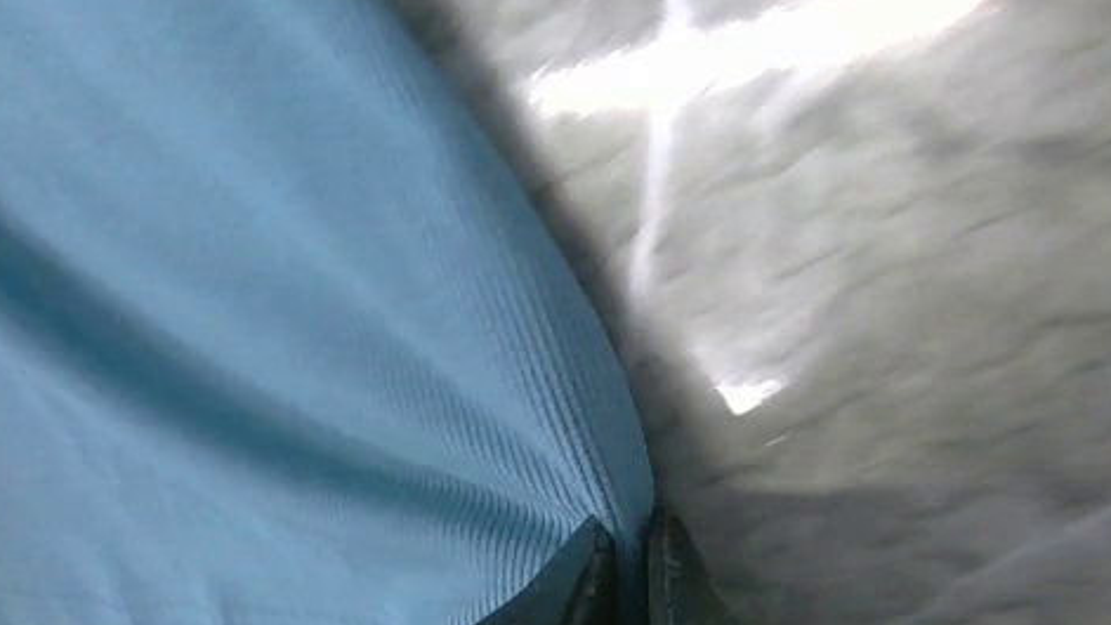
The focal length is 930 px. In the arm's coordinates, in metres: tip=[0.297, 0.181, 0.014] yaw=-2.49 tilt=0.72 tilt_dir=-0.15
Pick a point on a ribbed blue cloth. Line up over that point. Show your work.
Ribbed blue cloth: pixel (263, 397)
Spot straight below the gripper: (644, 529)
Error right in the picture ≈ -0.091 m
Error up in the picture ≈ 0.006 m
Picture right, in the arm's axes = (cos(yaw), sin(yaw)) = (cos(-2.49), sin(-2.49)) = (-0.795, -0.606)
Picture up, in the arm's axes = (-sin(yaw), cos(yaw)) = (0.606, -0.795)
Move = error right × picture right + error up × picture up = -0.091 × (-0.795, -0.606) + 0.006 × (0.606, -0.795) = (0.076, 0.050) m
Target = tip + move = (0.297, 0.181) + (0.076, 0.050) = (0.373, 0.231) m
Distance to move = √(0.076² + 0.050²) = 0.091 m
Lined up to begin with (within 0.02 m)? 0.091 ≥ 0.02, so no
